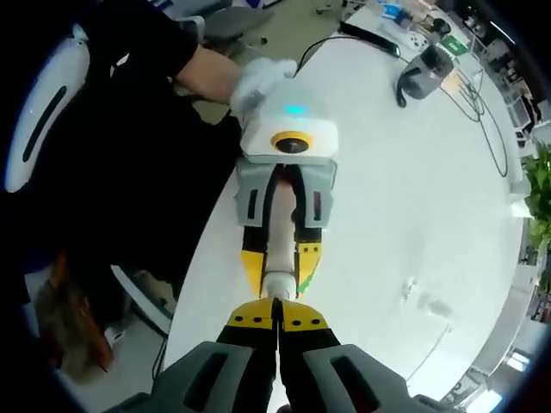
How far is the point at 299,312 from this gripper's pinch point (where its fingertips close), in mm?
40

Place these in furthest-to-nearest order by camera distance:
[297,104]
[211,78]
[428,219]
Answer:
[428,219], [211,78], [297,104]

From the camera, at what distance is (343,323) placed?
0.770 ft

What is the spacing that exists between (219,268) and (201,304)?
7.1cm

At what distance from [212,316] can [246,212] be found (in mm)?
186

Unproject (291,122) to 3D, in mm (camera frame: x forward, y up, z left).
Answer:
(102, 55, -5)

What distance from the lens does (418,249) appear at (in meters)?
0.24

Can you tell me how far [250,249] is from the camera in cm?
15.7

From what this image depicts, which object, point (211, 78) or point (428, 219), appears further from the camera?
point (428, 219)

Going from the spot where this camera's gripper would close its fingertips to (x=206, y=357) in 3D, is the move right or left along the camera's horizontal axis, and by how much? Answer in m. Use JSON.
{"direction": "left", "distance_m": 0.040}

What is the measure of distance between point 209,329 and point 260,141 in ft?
0.90

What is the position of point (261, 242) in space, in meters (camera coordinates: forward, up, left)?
(0.159, -0.026, 0.020)

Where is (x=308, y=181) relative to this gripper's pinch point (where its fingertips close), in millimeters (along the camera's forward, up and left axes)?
(37, 83, -11)

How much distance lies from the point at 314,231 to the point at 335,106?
0.21 meters

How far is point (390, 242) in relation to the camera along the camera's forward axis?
0.24m

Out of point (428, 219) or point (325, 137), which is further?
point (428, 219)

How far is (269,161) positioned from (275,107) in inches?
2.38

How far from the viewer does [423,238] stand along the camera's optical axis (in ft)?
0.80

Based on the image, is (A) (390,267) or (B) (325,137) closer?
(B) (325,137)

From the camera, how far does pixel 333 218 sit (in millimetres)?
241

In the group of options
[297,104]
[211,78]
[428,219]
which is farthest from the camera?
[428,219]

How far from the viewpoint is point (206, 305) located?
0.750 feet

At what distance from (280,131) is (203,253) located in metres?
0.20

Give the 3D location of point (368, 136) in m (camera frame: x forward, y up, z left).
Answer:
(0.248, 0.119, -0.132)

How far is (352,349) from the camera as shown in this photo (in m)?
0.05

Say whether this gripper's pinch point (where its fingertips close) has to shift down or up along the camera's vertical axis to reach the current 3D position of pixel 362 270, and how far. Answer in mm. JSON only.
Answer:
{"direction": "down", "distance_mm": 29}

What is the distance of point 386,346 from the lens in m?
0.23
